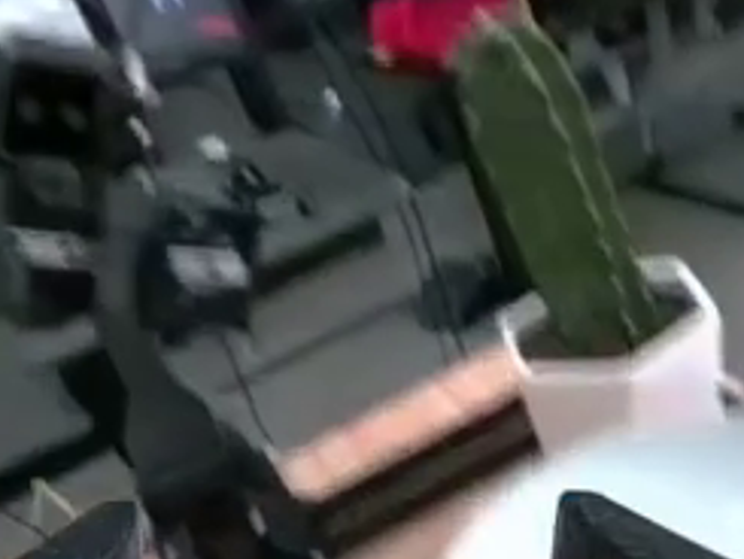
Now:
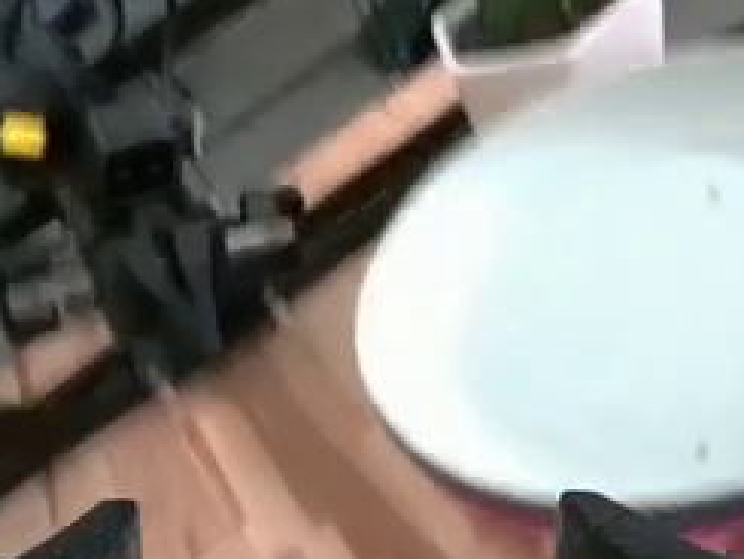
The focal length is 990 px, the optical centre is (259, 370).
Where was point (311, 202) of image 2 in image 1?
[365, 465]
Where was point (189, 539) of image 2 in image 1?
out of view
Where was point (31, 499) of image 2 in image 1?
out of view
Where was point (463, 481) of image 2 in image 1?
out of view
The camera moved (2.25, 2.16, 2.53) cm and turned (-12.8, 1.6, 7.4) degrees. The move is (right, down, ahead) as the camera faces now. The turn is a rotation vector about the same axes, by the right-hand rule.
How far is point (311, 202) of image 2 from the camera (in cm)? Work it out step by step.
Same point in image 1: (365, 465)
Lens distortion: small
Without the rotation = (365, 465) rotated by (12.8, -1.6, -7.4) degrees = (335, 231)
Disparity in y = 231 − 202 = 29 px
Pixels from centre = 231 − 370 = -139 px
Depth = (focal length × move down − pixels from centre × move ahead) / disparity = (990 × 2.16 − (-139) × 2.53) / 29 = (2138.4 − (-351.67)) / 29 = 2490.07 / 29 = 85.9 cm
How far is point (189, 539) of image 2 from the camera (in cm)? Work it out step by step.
Same point in image 1: out of view, so can't triangulate
Estimated depth ≈ 65.2 cm
